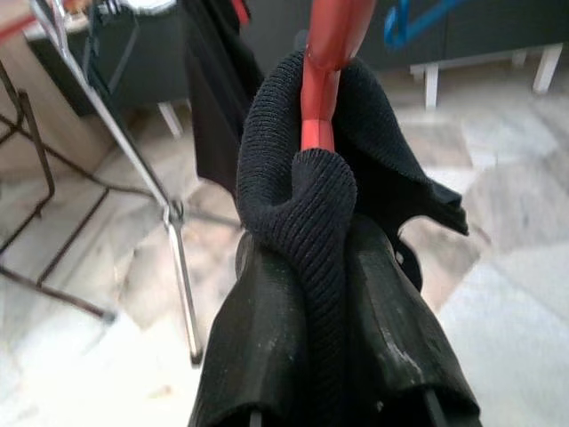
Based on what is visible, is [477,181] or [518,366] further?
[477,181]

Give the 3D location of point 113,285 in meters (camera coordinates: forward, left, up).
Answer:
(1.126, 0.538, -0.215)

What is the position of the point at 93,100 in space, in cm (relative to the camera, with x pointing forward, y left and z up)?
(63.8, 34.1, 20.5)

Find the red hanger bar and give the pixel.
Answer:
(324, 80)

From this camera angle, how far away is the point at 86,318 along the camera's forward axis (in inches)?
41.64

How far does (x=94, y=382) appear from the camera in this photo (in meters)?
0.908

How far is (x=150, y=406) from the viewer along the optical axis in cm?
84.1

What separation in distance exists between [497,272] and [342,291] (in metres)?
0.969

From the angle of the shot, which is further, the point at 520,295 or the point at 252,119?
the point at 520,295

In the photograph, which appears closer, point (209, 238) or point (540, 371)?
point (540, 371)

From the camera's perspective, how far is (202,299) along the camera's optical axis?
101.6cm

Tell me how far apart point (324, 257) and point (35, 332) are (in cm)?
129.6

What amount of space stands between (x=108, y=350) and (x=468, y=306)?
36.32 inches

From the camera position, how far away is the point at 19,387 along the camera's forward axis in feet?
3.113

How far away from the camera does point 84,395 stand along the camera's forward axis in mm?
892

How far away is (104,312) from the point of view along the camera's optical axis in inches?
40.51

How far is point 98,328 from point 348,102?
112.6 cm

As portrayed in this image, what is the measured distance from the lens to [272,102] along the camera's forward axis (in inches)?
3.78
